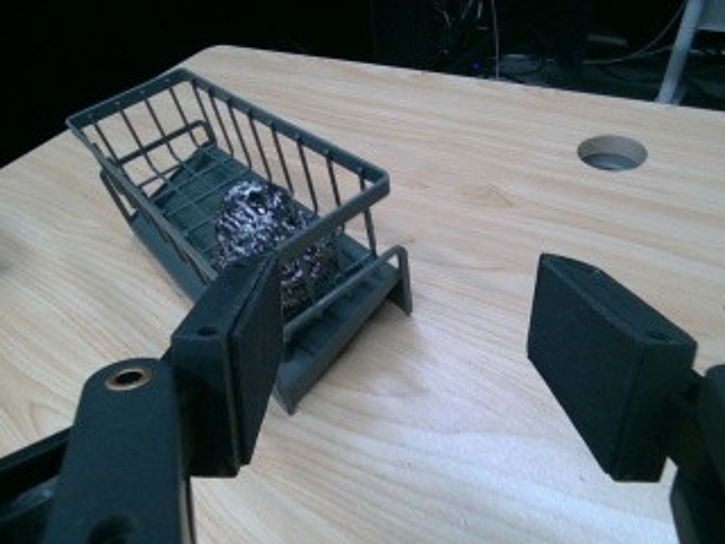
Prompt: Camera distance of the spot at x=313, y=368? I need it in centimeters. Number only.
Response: 25.9

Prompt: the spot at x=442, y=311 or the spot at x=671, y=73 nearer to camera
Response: spot at x=442, y=311

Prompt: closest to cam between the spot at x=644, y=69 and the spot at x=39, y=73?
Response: spot at x=39, y=73

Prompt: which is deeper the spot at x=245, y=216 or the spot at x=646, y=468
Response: spot at x=245, y=216

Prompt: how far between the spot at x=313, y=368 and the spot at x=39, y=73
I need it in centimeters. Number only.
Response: 80.7

